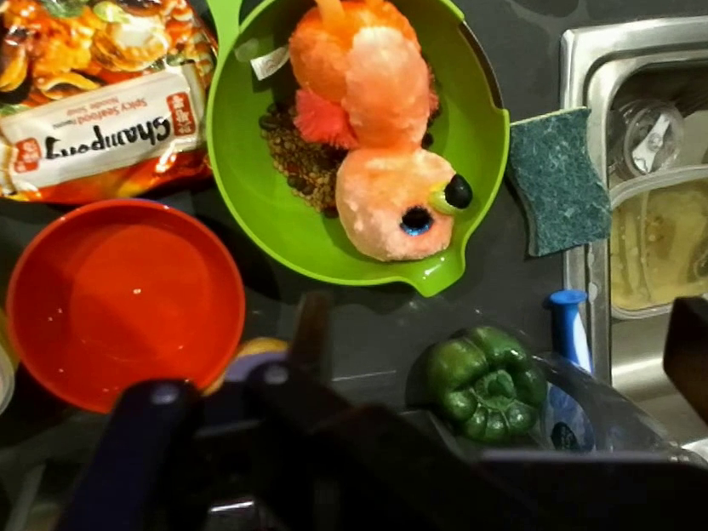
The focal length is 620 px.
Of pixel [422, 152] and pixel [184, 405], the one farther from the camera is pixel [422, 152].
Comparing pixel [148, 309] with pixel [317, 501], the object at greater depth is pixel [148, 309].
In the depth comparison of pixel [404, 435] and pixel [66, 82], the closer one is pixel [404, 435].
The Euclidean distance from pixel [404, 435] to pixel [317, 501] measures 0.7 in.
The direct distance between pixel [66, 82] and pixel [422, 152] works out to 8.5 in.
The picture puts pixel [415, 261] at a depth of 16.0 in.
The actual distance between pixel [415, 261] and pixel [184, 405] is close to 12.2 in.
